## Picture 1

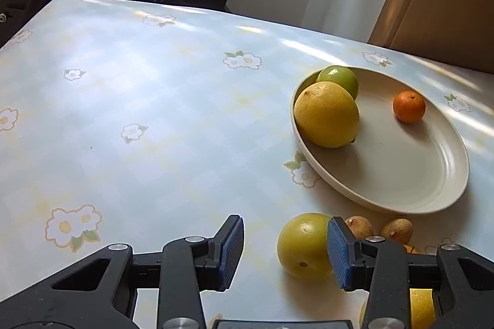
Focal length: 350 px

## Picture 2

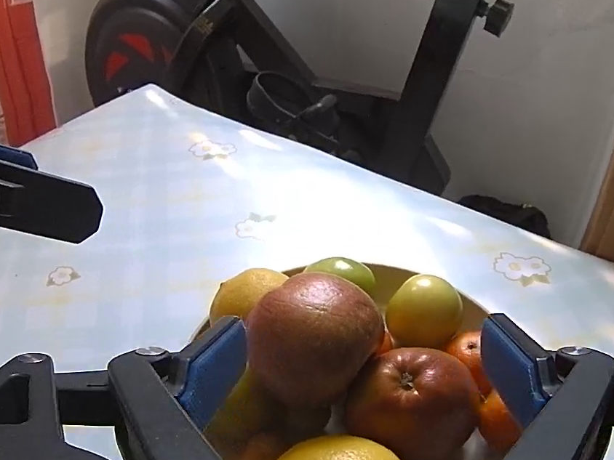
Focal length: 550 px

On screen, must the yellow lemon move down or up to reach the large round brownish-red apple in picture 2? up
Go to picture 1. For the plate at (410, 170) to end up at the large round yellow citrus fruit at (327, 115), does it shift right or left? left
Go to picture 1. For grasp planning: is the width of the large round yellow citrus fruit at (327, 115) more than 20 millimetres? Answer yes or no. yes
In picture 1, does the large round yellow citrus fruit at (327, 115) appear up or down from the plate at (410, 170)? up
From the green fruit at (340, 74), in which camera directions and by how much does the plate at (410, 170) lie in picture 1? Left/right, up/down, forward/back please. right 72 millimetres; down 96 millimetres; back 7 millimetres
